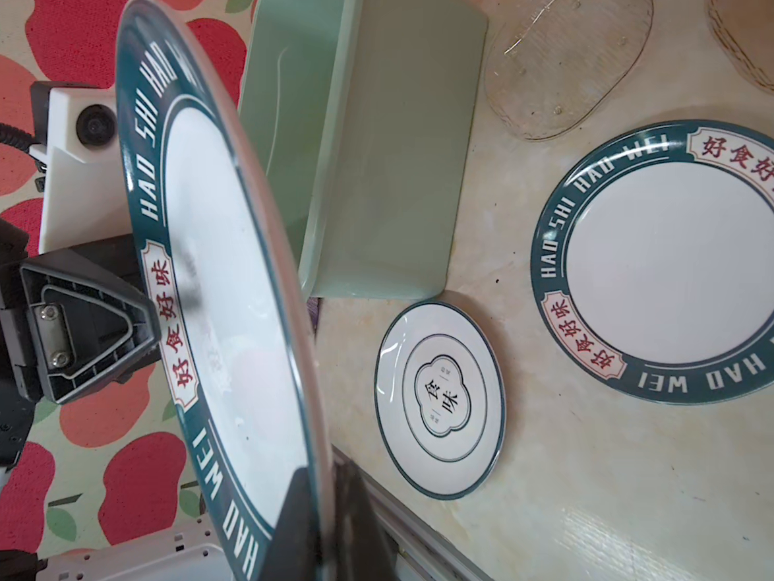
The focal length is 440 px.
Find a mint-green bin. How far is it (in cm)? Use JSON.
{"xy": [367, 39], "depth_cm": 38.5}
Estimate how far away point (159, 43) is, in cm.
11.6
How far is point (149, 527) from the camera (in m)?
0.757
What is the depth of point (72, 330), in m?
0.203
